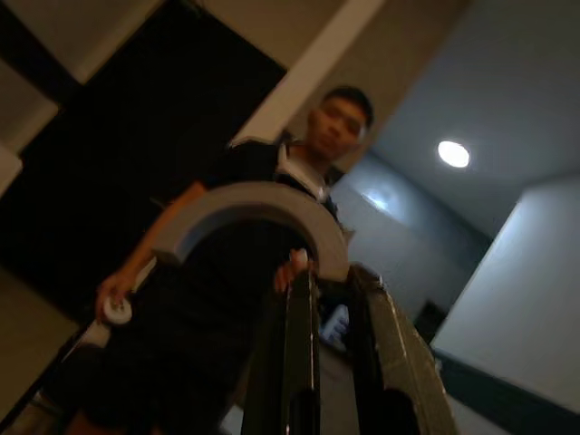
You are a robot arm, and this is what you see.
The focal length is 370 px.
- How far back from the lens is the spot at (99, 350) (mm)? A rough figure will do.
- ~908 mm.
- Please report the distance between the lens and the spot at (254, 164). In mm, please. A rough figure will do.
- ~1160 mm.
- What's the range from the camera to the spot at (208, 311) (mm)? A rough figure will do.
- ~957 mm.
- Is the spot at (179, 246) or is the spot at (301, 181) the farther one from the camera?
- The spot at (301, 181).
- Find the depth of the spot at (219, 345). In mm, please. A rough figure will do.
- ~945 mm.
